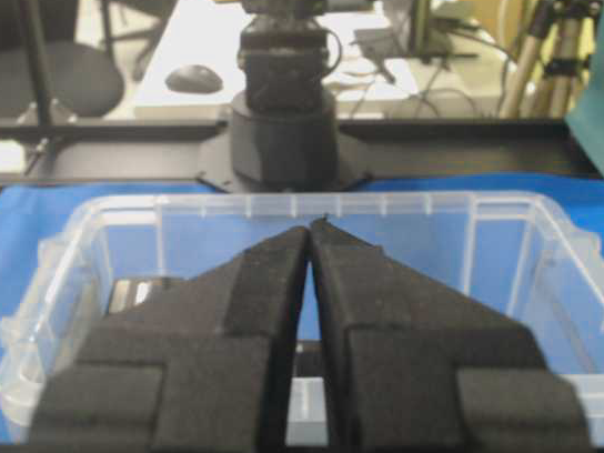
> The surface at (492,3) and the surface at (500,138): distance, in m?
1.889 m
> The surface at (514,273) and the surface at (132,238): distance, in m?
0.267 m
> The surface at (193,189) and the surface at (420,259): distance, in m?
0.382 m
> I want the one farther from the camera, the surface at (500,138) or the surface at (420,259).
the surface at (500,138)
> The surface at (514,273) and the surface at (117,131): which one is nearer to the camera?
the surface at (514,273)
